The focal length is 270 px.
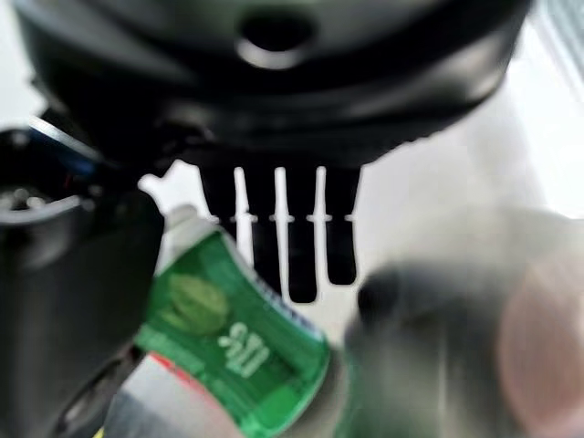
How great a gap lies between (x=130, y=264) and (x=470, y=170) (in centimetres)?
15.7

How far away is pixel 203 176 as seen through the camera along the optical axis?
14.3 centimetres

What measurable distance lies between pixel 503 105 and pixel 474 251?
8.8 cm

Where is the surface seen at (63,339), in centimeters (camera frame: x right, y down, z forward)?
(-6.0, 3.0, 7.2)

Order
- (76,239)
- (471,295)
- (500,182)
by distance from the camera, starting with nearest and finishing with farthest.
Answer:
(76,239), (471,295), (500,182)

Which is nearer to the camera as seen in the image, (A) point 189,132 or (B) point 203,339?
(A) point 189,132

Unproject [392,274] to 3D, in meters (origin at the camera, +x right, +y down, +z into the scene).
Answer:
(0.051, 0.023, 0.138)

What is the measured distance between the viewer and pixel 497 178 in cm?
13.4

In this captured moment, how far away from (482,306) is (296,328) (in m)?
0.06

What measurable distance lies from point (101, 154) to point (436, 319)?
113mm

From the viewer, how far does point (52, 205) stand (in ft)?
0.20

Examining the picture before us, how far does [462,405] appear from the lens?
10.6 centimetres

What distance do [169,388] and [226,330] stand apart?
0.519ft

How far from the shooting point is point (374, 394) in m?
0.12

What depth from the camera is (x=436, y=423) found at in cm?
10.6

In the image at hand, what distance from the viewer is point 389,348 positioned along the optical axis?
0.413ft

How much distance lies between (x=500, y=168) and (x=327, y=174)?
0.09 metres

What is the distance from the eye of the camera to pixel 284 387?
100 mm

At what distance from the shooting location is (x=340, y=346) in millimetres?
126

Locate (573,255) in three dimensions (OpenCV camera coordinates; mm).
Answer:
(86, 8, 83)

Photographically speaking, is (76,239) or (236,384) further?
(236,384)

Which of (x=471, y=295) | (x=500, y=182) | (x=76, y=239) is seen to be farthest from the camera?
(x=500, y=182)
